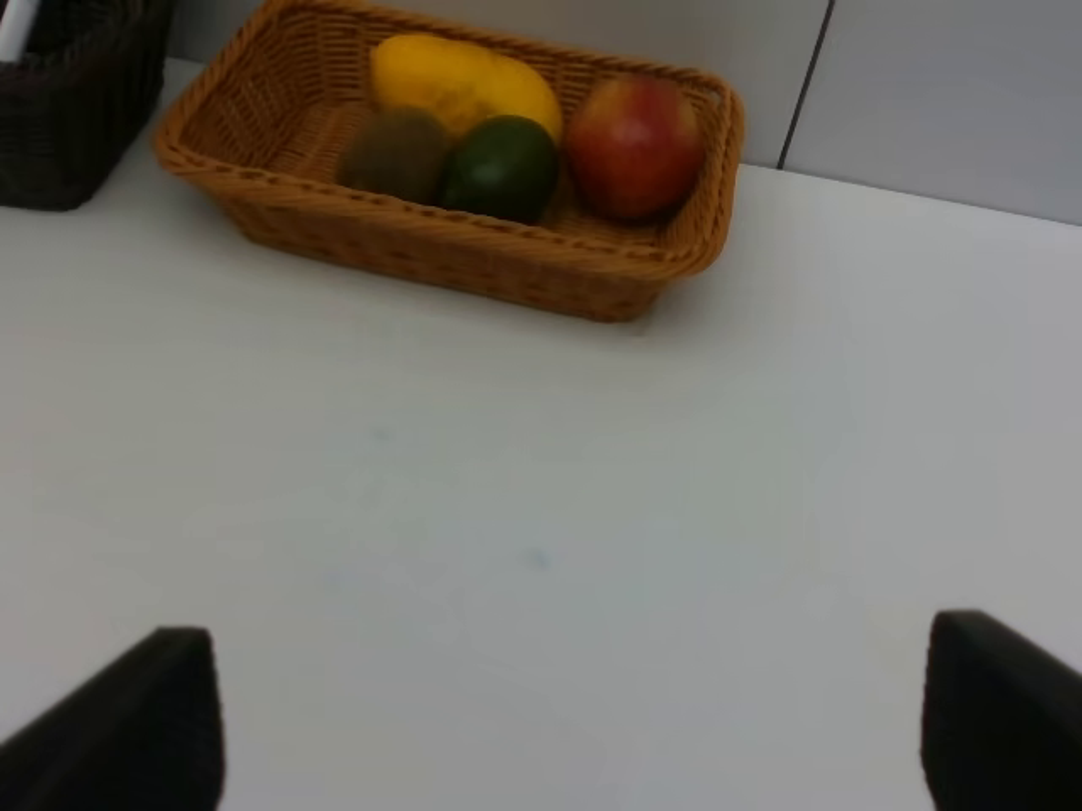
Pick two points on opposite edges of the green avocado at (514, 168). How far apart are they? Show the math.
Real size ≈ 5.9 cm
Opposite edges: (453, 157), (557, 176)
Apparent size = √((557 − 453)² + (176 − 157)²) = 106 px
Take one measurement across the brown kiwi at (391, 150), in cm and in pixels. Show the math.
Real size ≈ 5.2 cm
Opposite edges: (353, 139), (444, 165)
Apparent size = √((444 − 353)² + (165 − 139)²) = 95 px
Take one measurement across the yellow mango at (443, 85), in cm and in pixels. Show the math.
Real size ≈ 11.7 cm
Opposite edges: (370, 71), (559, 109)
Apparent size = √((559 − 370)² + (109 − 71)²) = 193 px
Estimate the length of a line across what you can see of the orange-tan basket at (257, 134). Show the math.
Real size ≈ 30.2 cm
Opposite edges: (180, 98), (731, 212)
Apparent size = √((731 − 180)² + (212 − 98)²) = 563 px
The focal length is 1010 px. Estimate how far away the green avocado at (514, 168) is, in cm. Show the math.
Depth = focal length × real size ÷ apparent size = 1010 × 5.9 ÷ 106 = 56.2 cm
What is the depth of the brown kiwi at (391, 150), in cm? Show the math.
Depth = focal length × real size ÷ apparent size = 1010 × 5.2 ÷ 95 = 55.3 cm
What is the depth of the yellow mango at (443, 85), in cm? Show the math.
Depth = focal length × real size ÷ apparent size = 1010 × 11.7 ÷ 193 = 61.2 cm
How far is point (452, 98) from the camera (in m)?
0.602
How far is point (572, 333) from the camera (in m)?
0.555
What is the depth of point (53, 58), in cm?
52.0
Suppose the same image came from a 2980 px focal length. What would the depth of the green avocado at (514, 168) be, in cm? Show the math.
Depth = focal length × real size ÷ apparent size = 2980 × 5.9 ÷ 106 = 165.9 cm
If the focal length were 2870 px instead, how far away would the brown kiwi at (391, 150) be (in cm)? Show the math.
Depth = focal length × real size ÷ apparent size = 2870 × 5.2 ÷ 95 = 157.1 cm
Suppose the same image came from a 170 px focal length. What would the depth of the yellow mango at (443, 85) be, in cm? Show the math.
Depth = focal length × real size ÷ apparent size = 170 × 11.7 ÷ 193 = 10.3 cm
